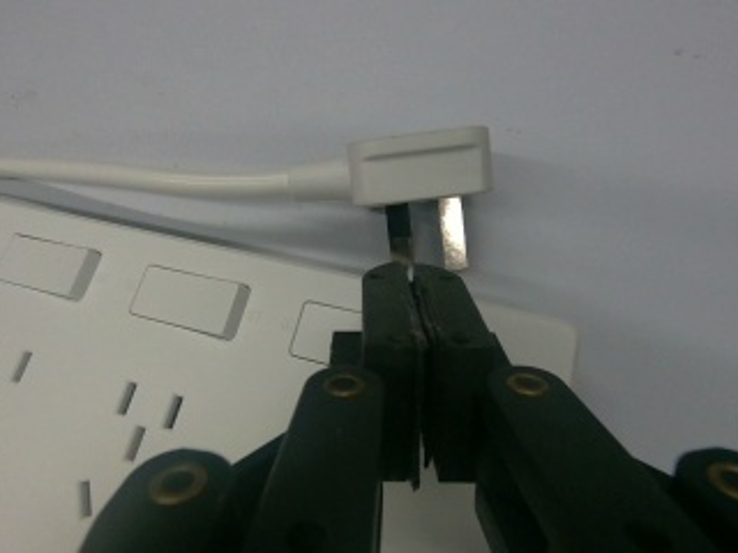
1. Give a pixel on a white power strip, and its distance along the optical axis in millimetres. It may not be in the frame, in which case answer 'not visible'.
column 84, row 381, 122mm
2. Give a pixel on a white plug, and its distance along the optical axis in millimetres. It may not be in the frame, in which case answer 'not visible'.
column 423, row 167, 120mm
